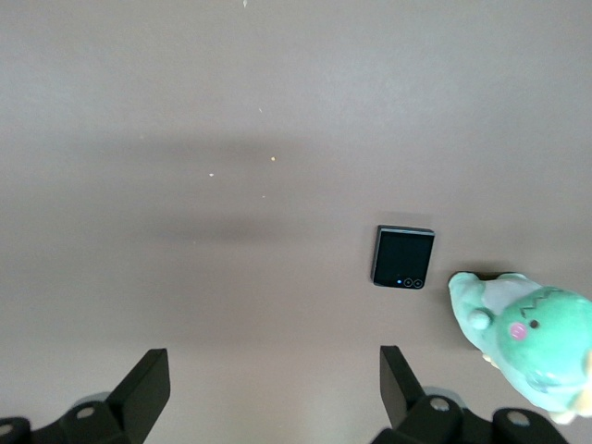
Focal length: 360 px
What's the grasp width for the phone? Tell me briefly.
Something like 7.5 centimeters.
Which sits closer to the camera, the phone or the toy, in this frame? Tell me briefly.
It's the toy.
